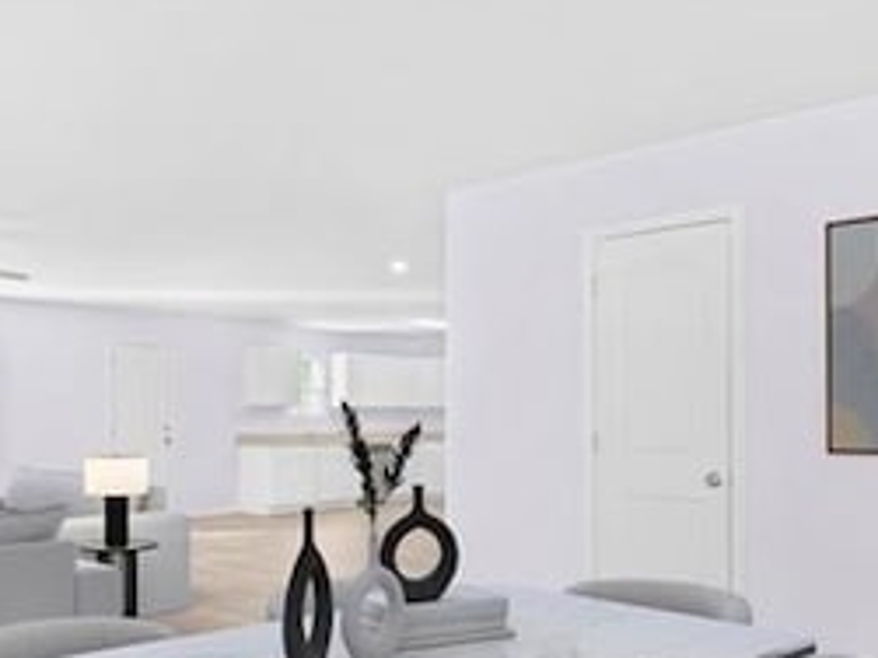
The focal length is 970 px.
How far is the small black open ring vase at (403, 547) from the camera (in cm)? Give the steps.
Endpoints: (415, 484), (418, 603)
True span ≈ 26.2 cm
Span in the image = √((418 - 415)² + (603 - 484)²) = 119 px
Depth = focal length · true span / span in the image = 970 · 26.2 / 119 = 213.6 cm
